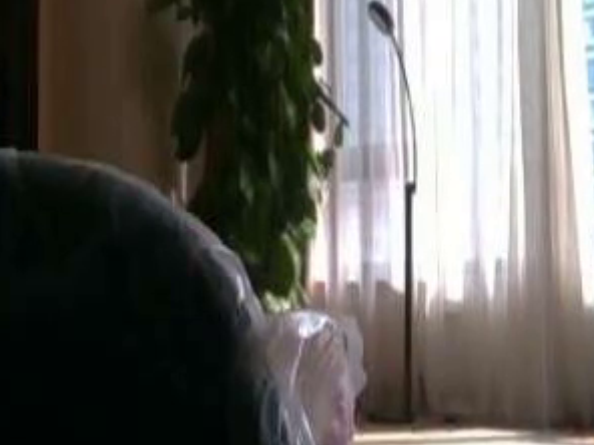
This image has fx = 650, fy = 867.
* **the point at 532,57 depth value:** 293.8 centimetres
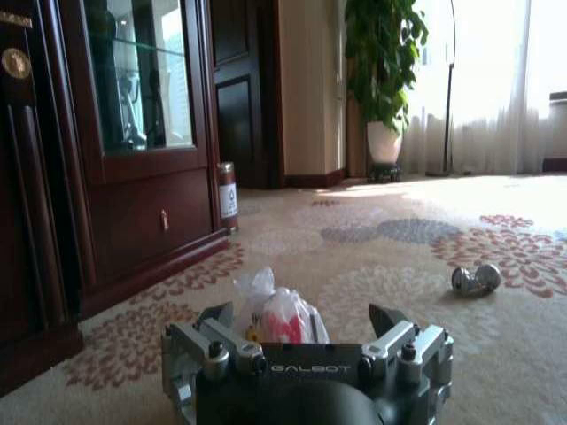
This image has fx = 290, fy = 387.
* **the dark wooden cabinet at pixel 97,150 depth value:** 83.5 centimetres
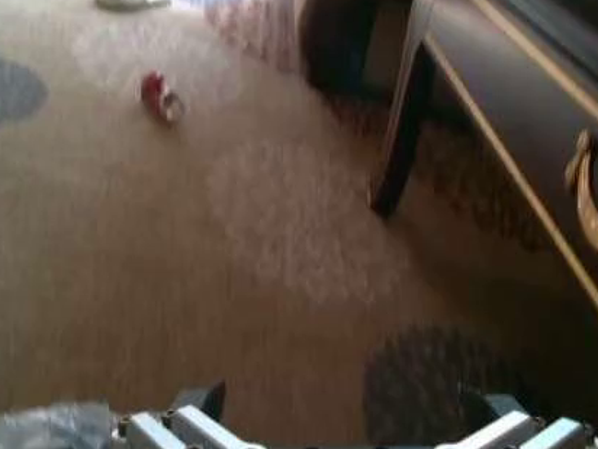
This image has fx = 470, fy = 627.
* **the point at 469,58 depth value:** 71.7 centimetres
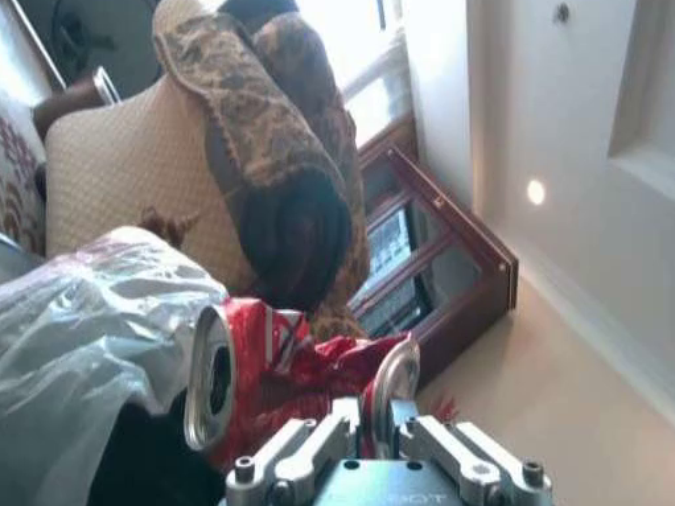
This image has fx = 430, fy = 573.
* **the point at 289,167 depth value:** 74.0 centimetres
